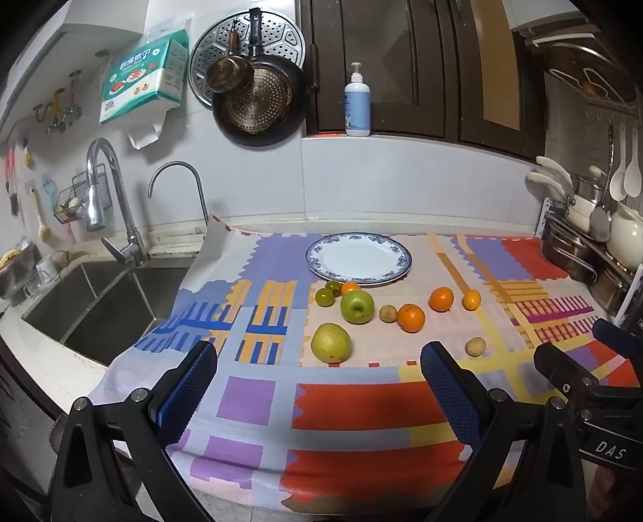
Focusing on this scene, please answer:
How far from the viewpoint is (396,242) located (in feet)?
1.80

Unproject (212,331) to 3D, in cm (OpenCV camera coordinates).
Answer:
(-16.3, 9.0, 35.0)

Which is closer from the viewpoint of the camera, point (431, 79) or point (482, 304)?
point (482, 304)

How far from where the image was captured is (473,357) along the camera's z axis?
10.98 inches

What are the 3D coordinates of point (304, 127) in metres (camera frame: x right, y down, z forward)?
(-0.035, -0.348, 0.516)

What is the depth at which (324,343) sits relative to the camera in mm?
279

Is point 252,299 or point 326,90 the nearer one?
point 252,299

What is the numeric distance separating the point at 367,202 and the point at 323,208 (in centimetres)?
11.0

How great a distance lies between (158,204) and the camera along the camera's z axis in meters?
0.60

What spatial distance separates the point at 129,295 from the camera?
0.51m

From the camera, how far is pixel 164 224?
0.64 metres

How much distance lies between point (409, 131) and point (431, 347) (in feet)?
2.01

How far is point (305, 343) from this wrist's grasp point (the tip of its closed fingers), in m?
0.21

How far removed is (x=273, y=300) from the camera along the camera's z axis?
410mm

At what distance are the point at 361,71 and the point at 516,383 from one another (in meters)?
0.71

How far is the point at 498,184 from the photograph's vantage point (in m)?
0.50

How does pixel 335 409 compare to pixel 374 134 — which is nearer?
pixel 335 409

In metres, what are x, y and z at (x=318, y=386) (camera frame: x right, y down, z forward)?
(-0.001, 0.133, 0.269)

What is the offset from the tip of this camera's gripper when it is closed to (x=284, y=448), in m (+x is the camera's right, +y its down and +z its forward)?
(-0.034, 0.142, 0.070)

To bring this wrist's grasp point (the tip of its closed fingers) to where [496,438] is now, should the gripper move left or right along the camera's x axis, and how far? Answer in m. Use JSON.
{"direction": "right", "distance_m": 0.049}

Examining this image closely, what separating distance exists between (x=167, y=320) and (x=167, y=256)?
0.879 feet

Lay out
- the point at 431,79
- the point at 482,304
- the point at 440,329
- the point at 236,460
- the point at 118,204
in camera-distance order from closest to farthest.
the point at 236,460, the point at 440,329, the point at 482,304, the point at 431,79, the point at 118,204

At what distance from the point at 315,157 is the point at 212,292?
36.9cm

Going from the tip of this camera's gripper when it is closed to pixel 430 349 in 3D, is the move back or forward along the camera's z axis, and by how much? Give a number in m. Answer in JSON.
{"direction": "back", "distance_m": 0.035}

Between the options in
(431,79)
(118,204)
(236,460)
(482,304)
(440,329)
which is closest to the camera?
(236,460)

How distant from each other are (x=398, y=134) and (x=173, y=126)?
0.58 meters

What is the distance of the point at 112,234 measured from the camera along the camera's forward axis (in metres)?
0.66
